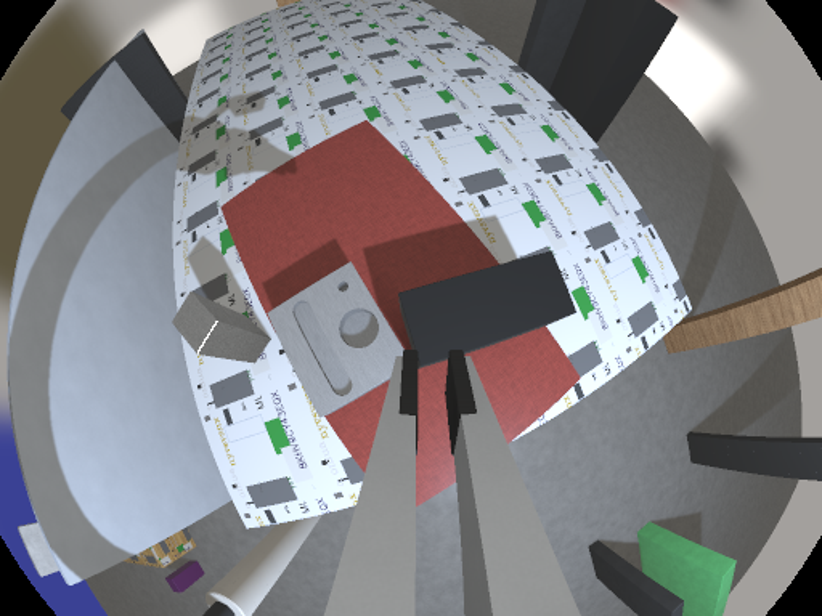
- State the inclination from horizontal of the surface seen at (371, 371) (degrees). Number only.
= 0
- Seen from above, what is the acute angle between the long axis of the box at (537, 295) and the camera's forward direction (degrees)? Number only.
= 72
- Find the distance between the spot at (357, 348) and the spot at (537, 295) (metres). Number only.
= 0.21
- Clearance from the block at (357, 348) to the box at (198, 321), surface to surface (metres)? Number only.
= 0.03
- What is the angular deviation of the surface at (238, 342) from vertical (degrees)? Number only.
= 0
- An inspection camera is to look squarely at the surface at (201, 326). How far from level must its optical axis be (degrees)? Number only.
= 89
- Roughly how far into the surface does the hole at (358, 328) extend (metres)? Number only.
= 0.02
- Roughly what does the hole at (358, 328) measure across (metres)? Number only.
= 0.05
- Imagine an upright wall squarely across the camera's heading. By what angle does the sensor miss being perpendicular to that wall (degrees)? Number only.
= 14
